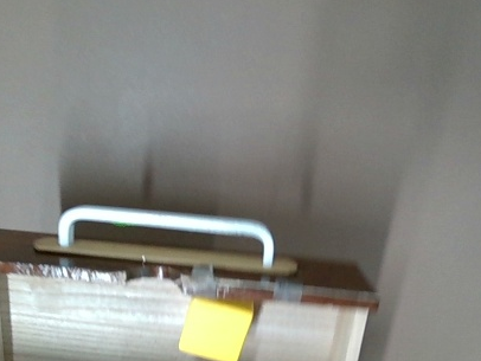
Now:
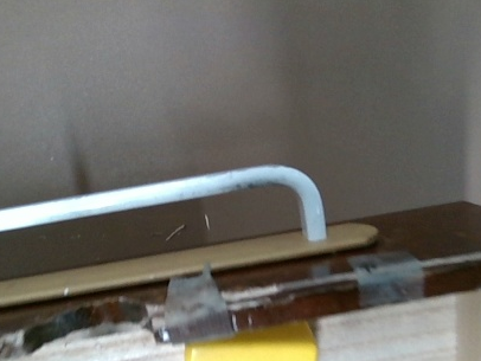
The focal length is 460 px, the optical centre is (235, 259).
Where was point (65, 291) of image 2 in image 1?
[143, 257]
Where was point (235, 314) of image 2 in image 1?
[218, 288]
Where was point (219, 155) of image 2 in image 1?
[235, 190]
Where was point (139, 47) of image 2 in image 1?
[204, 115]
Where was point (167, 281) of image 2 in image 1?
[192, 266]
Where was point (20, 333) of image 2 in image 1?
[124, 272]
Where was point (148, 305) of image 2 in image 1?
[181, 274]
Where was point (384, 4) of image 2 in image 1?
[358, 128]
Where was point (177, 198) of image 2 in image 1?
[206, 228]
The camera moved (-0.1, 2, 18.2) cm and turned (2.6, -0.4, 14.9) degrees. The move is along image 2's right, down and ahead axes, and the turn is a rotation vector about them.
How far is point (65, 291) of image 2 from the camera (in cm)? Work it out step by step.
Same point in image 1: (143, 257)
Lens distortion: small
Without the rotation = (143, 257) rotated by (-2.6, 0.4, -14.9) degrees = (151, 301)
Disparity in x = 151 - 65 = 86 px
Pixels from centre = 151 - 235 = -84 px
Depth = (focal length * move right - pixels from centre * move ahead) / disparity = (460 * (-0.1) - (-84) * 18.2) / 86 = (-46 - (-1528.8)) / 86 = 1482.8 / 86 = 17.2 cm
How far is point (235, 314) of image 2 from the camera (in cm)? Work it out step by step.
Same point in image 1: (218, 288)
Lens distortion: small
Without the rotation = (218, 288) rotated by (-2.6, 0.4, -14.9) degrees = (232, 312)
Disparity in x = 232 - 235 = -3 px, too small to triangulate
Depth: about 14.0 cm
